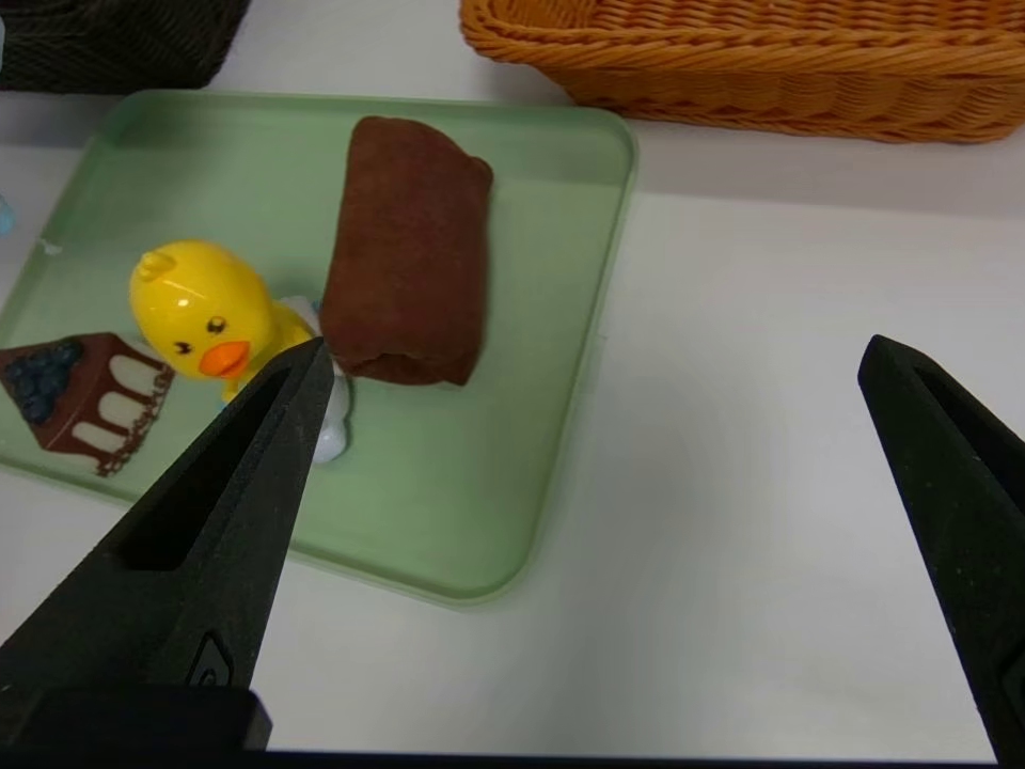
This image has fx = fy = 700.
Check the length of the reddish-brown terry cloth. 123 mm
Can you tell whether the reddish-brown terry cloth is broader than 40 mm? yes
